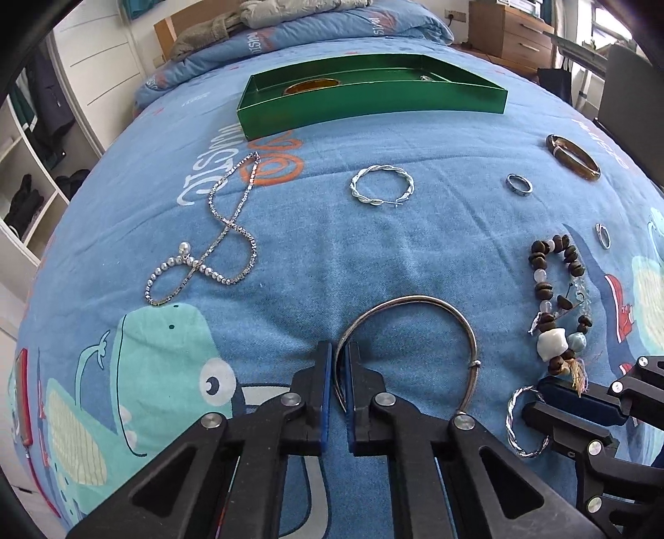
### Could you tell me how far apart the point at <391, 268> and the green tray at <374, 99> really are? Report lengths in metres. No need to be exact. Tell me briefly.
Best guess: 0.18 metres.

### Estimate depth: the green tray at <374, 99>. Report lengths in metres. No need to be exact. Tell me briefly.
It's roughly 0.19 metres from the lens.

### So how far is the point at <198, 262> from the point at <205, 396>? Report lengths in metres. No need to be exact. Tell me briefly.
~0.08 metres

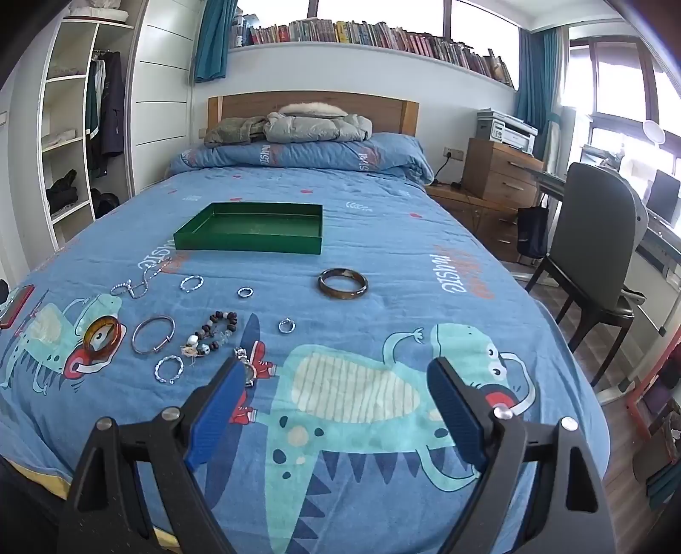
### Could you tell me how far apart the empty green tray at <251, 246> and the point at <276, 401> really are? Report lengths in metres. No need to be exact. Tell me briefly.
Best guess: 0.31 metres.

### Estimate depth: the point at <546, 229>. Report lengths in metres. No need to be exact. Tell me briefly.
It's roughly 1.28 metres from the lens.

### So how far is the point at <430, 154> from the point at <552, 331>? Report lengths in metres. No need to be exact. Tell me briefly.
~1.77 metres

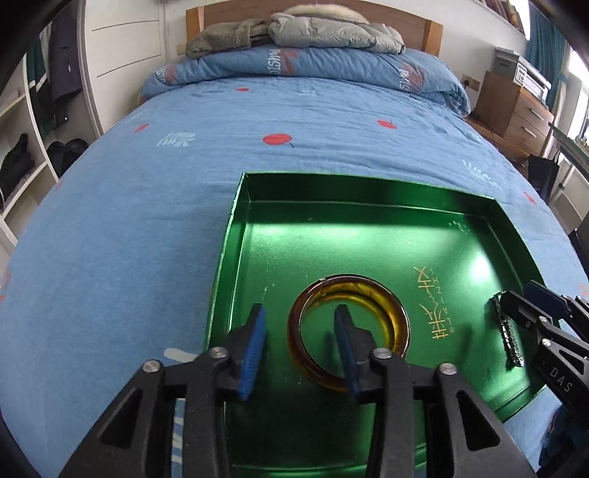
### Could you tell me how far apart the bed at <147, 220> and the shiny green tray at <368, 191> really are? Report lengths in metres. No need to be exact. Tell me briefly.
Best guess: 0.22 metres.

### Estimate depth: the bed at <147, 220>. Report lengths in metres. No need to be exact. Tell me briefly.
It's roughly 0.19 metres from the lens.

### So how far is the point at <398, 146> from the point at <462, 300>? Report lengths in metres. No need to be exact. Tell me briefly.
~0.28 metres

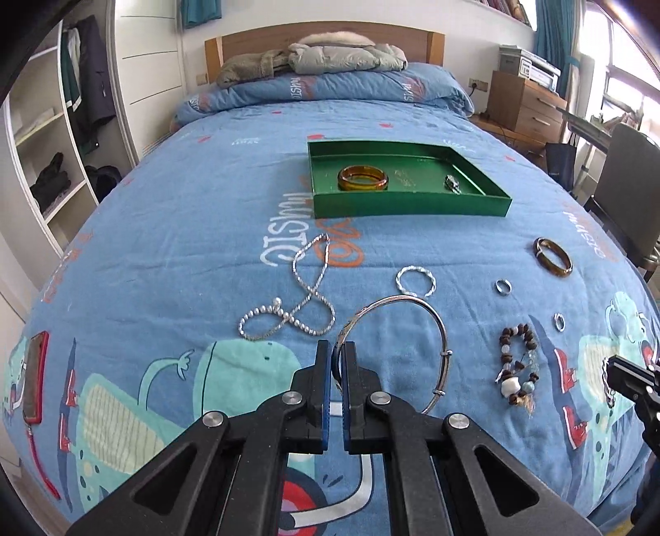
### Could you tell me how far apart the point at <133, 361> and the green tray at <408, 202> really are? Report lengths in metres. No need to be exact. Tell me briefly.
Best guess: 0.36 metres.

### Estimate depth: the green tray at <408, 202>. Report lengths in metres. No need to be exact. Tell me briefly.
It's roughly 0.30 metres from the lens.

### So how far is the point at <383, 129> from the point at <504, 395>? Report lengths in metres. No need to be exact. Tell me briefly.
~0.69 metres

